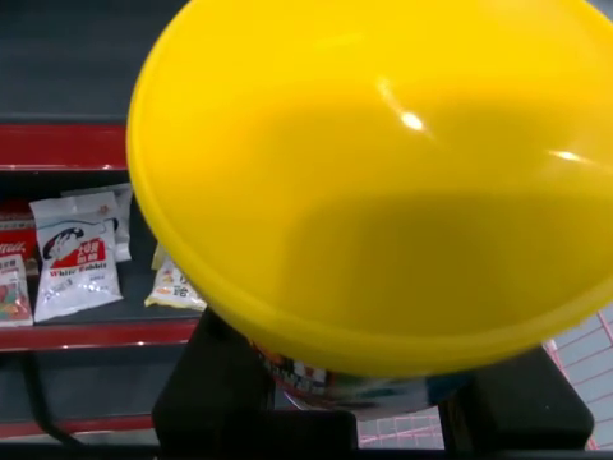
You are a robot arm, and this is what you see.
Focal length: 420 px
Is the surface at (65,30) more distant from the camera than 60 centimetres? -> no
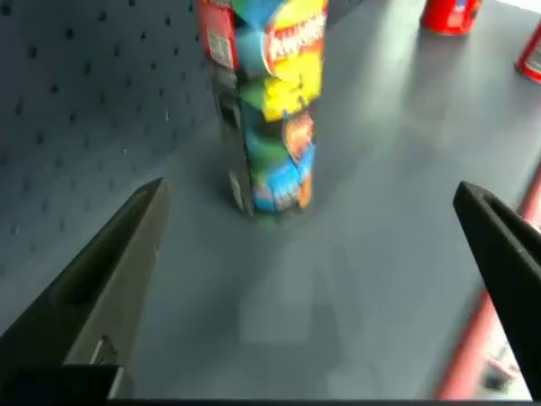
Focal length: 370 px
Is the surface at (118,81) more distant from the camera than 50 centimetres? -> no
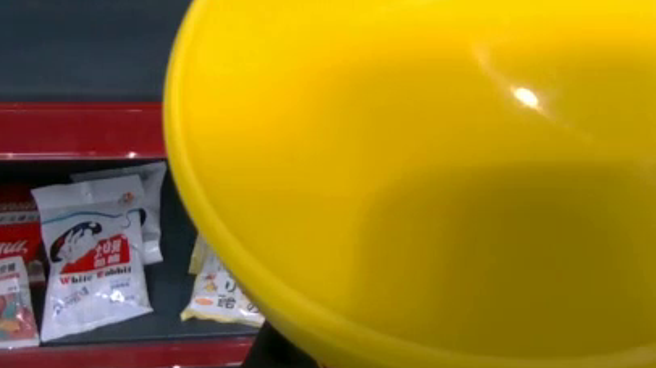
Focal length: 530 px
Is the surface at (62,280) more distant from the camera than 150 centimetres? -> no
